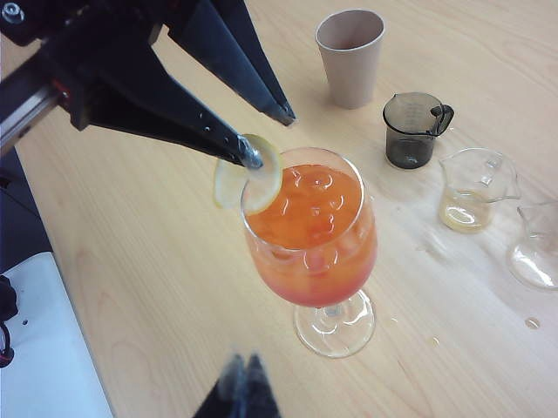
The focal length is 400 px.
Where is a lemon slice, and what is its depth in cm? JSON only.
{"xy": [231, 178], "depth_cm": 21.3}
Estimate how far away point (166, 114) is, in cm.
16.0
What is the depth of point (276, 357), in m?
0.360
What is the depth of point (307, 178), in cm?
23.2
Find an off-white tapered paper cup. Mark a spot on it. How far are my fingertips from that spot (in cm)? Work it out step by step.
Where the fingertips would meet: at (246, 361), depth: about 9.6 cm
Off-white tapered paper cup: at (350, 35), depth: about 47.5 cm
Ahead = object depth - fingertip depth = 47.5 - 9.6 = 37.9 cm
Right of the fingertips: about 8.8 cm
Down from the fingertips: about -24.3 cm
Straight-line distance = sqrt(ahead^2 + right^2 + down^2) = sqrt(37.9^2 + 8.8^2 + (-24.3)^2) = 45.9 cm
